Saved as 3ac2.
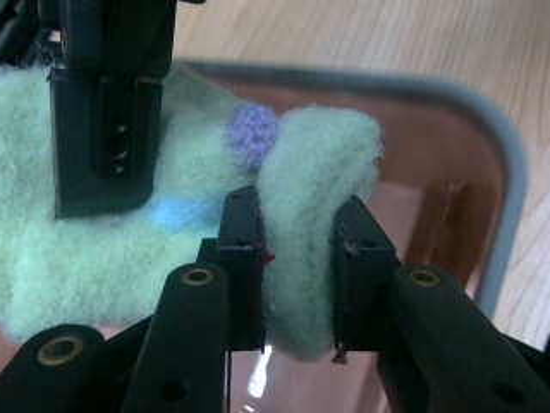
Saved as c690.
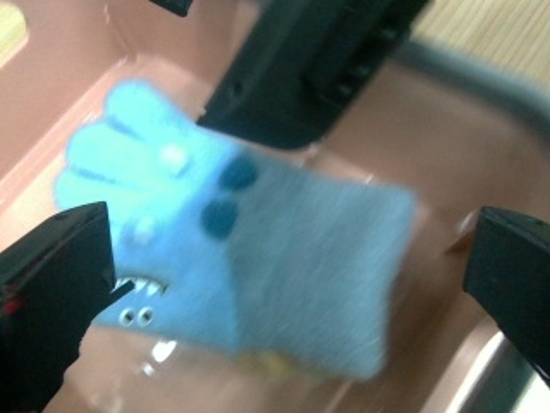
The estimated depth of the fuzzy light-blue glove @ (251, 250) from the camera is 4.8 inches.
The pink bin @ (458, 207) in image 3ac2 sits 7.3 inches from the camera.
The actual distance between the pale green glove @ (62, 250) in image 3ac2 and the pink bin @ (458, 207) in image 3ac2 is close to 6.7 inches.
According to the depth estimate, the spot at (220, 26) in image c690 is 6.9 inches from the camera.
